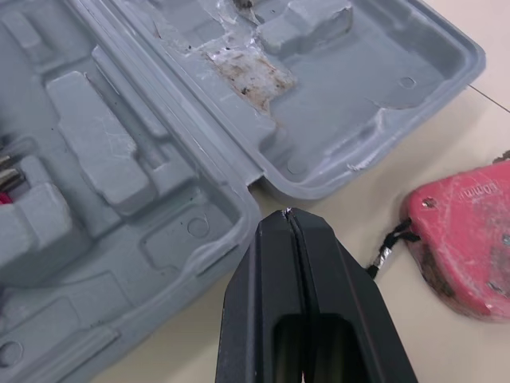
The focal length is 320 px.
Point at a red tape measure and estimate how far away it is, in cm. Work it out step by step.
Position in the image: (466, 240)
Endpoints: (455, 175), (455, 311)
Size in pixels = 311 - 175 = 136 px
True size ~ 5.2 cm
Depth = focal length * true size / size in pixels = 320 * 5.2 / 136 = 12.2 cm
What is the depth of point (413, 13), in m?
0.155
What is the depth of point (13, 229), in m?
0.101
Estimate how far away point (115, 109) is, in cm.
13.4
